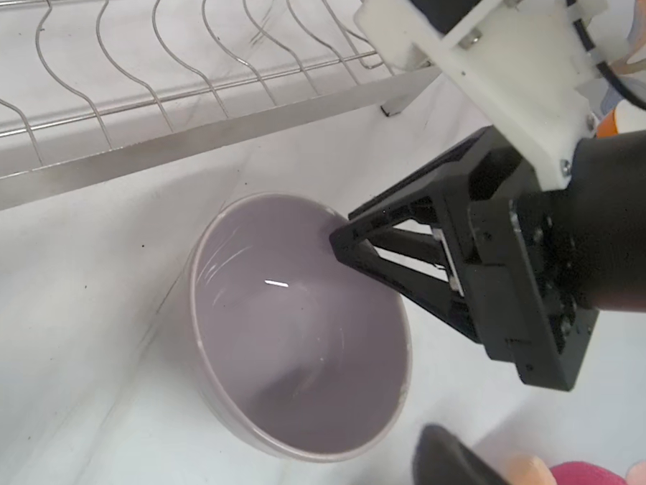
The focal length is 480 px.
the lavender bowl located at 303,330 depth value:
29.1 cm
pixel 101,207 distance from viewpoint:
25.9 cm
pixel 614,217 camera depth:
18.3 cm
